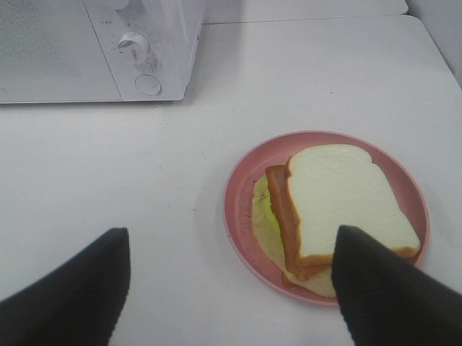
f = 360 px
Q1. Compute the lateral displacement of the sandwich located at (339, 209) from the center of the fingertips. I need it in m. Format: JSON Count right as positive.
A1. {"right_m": 0.108}

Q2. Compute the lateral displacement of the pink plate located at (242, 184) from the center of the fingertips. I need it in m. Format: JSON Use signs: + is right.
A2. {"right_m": 0.019}

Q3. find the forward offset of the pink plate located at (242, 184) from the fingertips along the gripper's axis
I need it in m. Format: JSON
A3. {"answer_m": 0.283}

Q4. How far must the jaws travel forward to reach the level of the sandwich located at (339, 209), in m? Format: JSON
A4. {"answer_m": 0.202}

